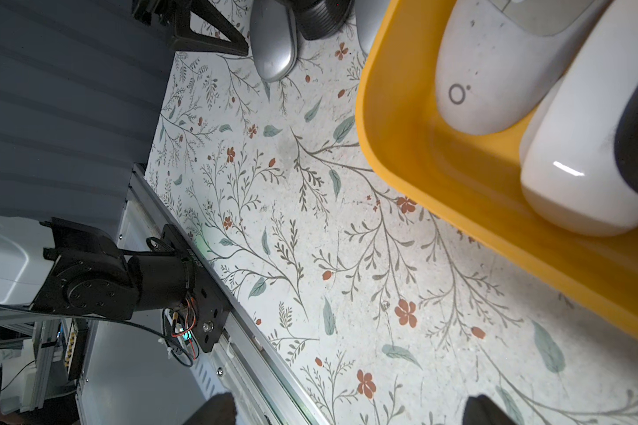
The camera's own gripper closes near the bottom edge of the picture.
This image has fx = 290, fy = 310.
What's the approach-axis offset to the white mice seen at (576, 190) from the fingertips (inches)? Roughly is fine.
3

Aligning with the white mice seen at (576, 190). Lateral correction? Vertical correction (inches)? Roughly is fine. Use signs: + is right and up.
4, 2

